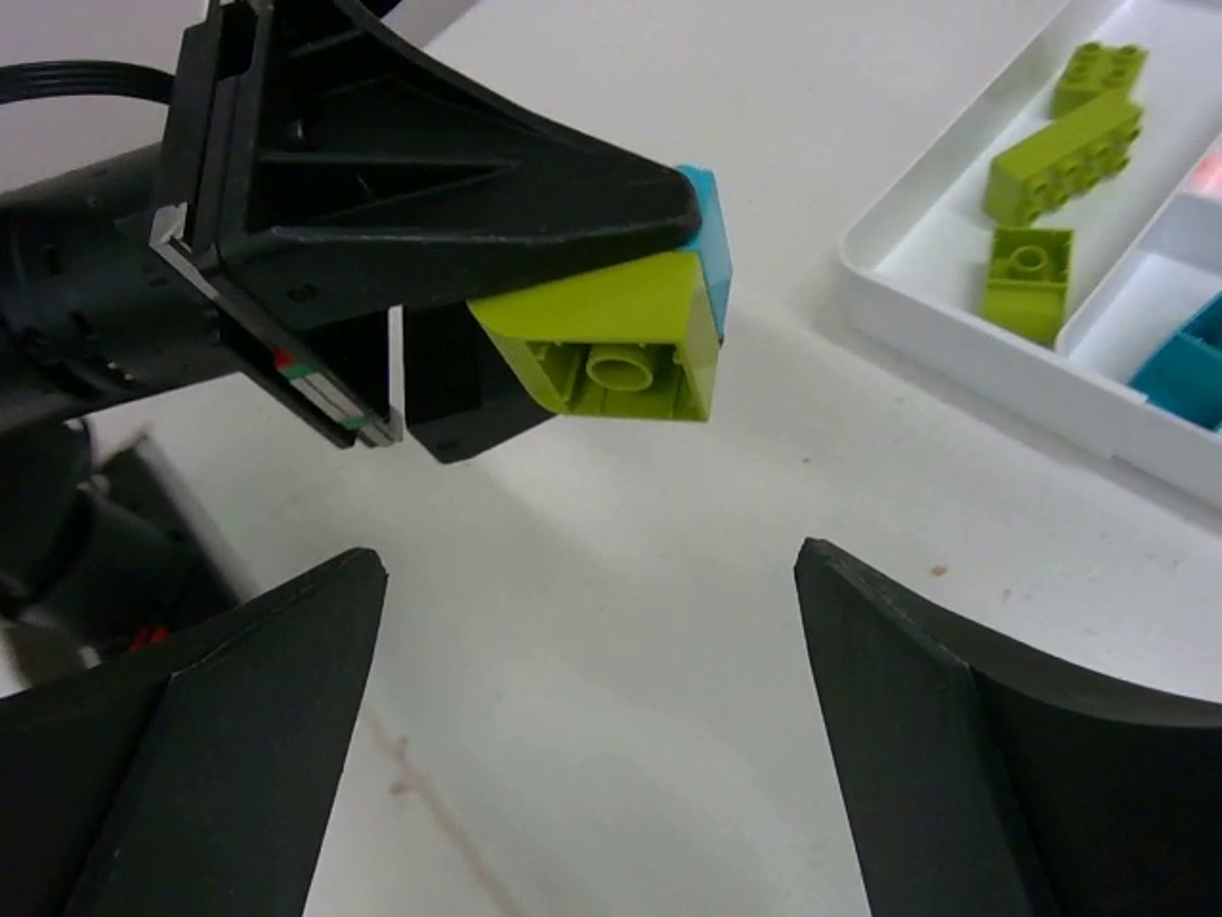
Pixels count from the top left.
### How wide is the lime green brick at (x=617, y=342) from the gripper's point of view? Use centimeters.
4.2 cm or so.

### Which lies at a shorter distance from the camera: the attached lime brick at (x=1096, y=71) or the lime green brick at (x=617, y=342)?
Looks like the lime green brick.

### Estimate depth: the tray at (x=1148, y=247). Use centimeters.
The camera is 31.1 cm from the tray at (x=1148, y=247).

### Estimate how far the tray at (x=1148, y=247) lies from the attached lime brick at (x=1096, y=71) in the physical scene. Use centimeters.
~10.7 cm

